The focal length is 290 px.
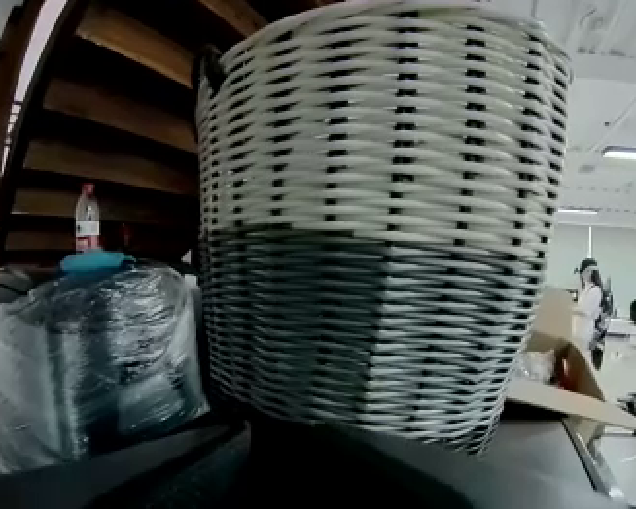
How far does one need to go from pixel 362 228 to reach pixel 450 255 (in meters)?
0.054

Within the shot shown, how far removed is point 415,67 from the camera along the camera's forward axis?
0.149 m

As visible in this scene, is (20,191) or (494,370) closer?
(494,370)

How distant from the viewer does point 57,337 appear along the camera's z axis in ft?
1.464

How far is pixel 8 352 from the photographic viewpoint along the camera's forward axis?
1.322 ft

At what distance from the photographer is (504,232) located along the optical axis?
0.538 feet

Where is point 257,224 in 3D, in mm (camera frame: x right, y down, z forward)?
(-42, -22, 203)

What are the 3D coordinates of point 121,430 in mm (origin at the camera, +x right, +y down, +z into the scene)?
(-456, 410, 521)

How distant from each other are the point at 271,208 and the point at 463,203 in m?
0.119

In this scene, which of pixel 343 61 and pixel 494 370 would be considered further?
pixel 494 370

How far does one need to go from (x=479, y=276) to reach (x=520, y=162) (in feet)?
0.235

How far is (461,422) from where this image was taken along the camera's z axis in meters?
0.195

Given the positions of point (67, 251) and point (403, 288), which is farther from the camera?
point (67, 251)

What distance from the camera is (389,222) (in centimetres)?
17.0

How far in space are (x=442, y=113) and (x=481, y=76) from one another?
32mm

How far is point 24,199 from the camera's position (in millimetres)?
952

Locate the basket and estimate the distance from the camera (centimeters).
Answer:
[378,216], 17.1 centimeters

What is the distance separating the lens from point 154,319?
65.6cm
